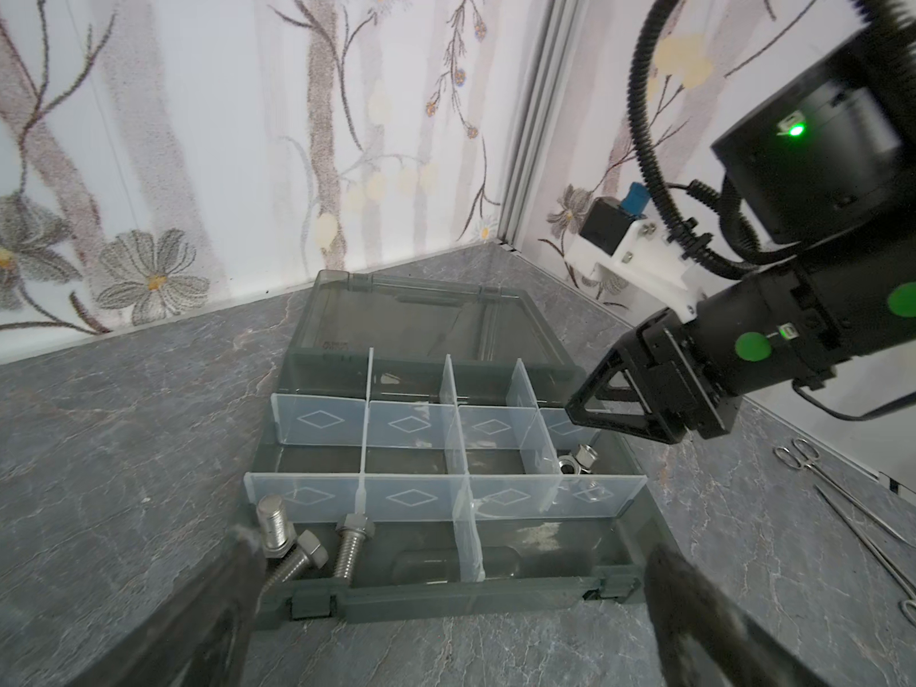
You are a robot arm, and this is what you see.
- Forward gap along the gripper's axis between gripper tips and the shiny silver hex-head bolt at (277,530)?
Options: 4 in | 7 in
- 4 in
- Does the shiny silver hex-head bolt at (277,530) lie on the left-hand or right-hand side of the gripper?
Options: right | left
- left
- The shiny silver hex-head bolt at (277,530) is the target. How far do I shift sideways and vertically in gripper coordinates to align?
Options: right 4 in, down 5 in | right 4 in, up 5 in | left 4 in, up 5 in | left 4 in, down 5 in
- left 4 in, down 5 in
